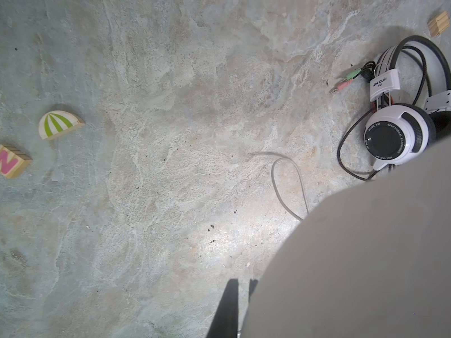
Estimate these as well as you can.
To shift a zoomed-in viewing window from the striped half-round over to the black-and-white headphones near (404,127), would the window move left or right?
right
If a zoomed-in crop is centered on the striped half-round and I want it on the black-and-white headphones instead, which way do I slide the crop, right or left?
right
